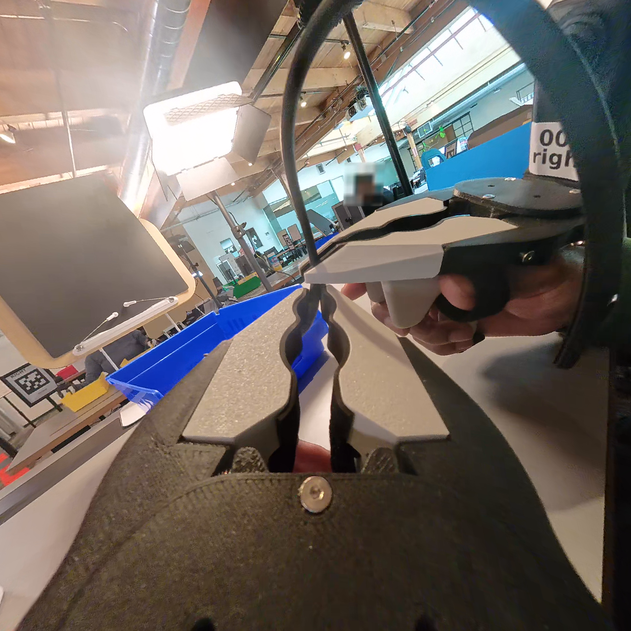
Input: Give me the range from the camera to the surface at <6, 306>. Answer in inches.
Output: 19.7 inches
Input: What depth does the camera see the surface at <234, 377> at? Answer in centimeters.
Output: 8.0 centimeters
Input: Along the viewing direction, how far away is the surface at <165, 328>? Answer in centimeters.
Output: 184.7 centimeters
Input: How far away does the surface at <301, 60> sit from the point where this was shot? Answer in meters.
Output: 0.075 meters
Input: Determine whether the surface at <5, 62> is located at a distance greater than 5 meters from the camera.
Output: No
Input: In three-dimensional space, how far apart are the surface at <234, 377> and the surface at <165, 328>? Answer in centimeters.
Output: 204.1 centimeters
